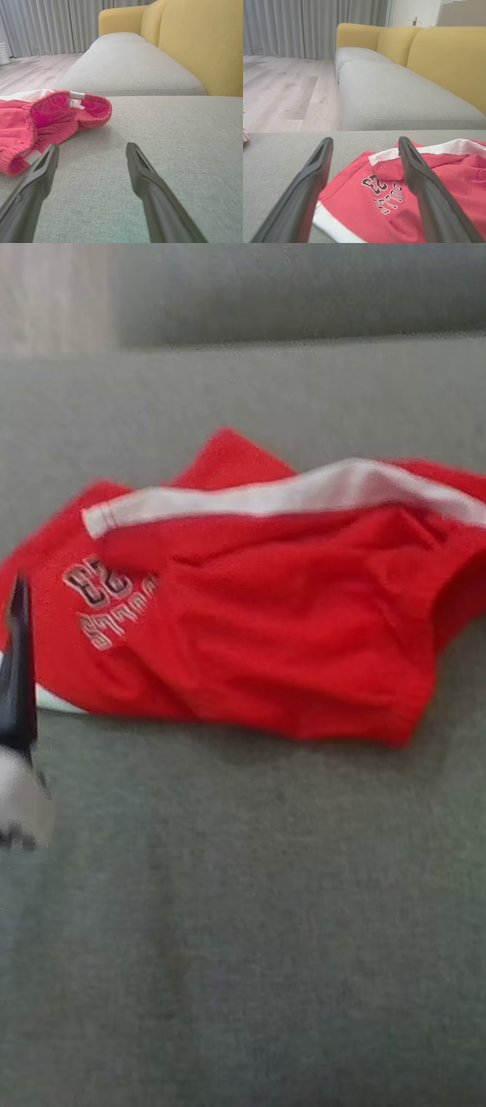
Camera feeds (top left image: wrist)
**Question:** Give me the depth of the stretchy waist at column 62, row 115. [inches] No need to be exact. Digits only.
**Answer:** 9

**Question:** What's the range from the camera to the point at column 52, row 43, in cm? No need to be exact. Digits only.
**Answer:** 340

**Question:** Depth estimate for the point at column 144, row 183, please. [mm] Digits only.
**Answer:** 80

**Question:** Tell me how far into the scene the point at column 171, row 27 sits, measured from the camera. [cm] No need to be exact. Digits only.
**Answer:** 113

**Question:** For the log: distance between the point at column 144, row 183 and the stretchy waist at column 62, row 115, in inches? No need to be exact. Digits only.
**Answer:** 7

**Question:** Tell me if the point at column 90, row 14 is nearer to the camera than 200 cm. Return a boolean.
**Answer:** False

